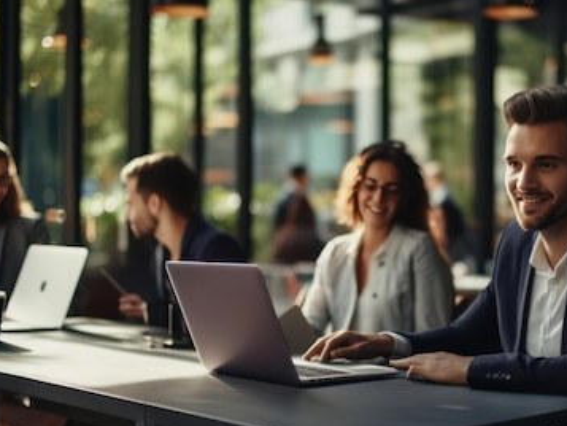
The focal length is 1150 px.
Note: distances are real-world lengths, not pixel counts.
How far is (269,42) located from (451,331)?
806cm

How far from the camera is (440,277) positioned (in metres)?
3.99

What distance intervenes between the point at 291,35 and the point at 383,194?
7292 mm

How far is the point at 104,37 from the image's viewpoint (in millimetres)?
7267

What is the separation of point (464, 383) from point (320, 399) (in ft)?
1.16

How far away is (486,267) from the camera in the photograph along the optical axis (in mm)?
8856

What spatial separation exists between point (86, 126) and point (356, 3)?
4.54m

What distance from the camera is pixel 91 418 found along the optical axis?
276cm

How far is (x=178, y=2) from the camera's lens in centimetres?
728

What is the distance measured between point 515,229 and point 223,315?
810mm

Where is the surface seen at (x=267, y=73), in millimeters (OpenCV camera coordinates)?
(-161, -1418, 11743)

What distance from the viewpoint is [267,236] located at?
11.1 m

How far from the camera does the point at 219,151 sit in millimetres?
9389

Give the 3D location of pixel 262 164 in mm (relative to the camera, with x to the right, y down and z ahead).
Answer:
(-202, -475, 11291)

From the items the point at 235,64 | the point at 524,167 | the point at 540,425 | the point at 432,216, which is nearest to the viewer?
the point at 540,425

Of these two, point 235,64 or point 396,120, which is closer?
point 235,64

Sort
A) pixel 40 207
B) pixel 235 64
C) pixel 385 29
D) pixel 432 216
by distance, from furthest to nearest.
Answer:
1. pixel 385 29
2. pixel 235 64
3. pixel 40 207
4. pixel 432 216

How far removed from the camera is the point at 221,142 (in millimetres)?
9311

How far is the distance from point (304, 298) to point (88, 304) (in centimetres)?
102

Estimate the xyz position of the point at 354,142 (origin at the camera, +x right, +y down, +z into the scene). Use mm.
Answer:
(763, -755, 12243)

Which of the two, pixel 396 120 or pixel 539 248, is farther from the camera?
pixel 396 120

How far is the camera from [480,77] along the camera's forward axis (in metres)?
8.69
